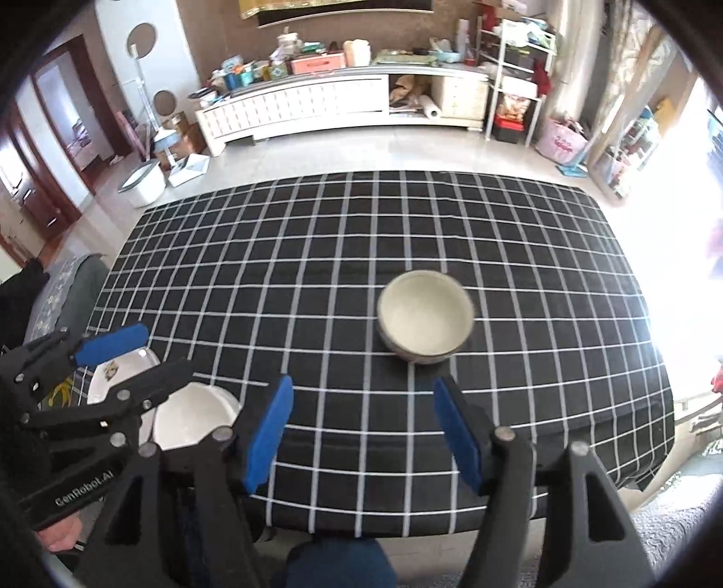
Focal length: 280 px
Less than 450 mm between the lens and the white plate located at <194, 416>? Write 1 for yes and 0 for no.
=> 1
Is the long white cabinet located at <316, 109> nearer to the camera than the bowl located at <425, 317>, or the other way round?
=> the bowl
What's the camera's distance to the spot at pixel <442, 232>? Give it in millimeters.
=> 417 mm
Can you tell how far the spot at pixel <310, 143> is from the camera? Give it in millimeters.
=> 1394 mm
